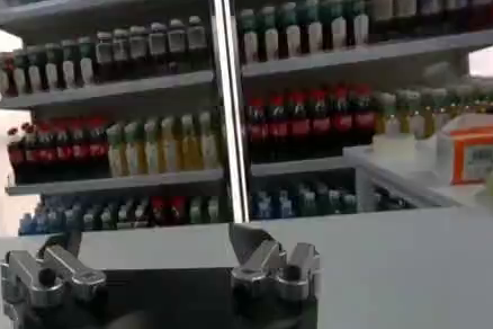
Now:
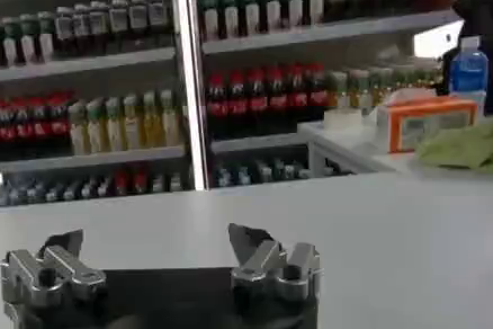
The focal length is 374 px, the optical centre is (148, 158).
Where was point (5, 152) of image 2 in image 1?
[44, 173]
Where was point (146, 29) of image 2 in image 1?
[185, 53]
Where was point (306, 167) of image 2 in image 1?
[353, 192]
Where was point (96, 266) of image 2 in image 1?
hidden
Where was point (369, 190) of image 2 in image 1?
[435, 228]
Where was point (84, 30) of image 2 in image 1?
[124, 55]
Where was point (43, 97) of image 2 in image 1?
[82, 119]
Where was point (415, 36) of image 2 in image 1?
[470, 55]
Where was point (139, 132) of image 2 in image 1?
[176, 154]
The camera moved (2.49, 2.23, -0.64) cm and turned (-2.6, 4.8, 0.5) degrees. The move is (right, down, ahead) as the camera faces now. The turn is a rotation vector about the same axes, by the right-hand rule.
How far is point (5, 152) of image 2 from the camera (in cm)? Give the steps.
Match in image 1: (44, 173)
Lens distortion: small
With the camera's turn undone = (44, 173) rotated by (2.6, -4.8, -0.5) degrees = (10, 157)
Parallax in x = 10 − 5 = 5 px, too small to triangulate
Depth by eye ≈ 151.1 cm
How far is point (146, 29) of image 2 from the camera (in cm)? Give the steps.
Match in image 1: (185, 53)
Lens distortion: small
With the camera's turn undone = (185, 53) rotated by (2.6, -4.8, -0.5) degrees = (153, 35)
Parallax in x = 153 − 146 = 7 px, too small to triangulate
Depth by eye ≈ 137.8 cm
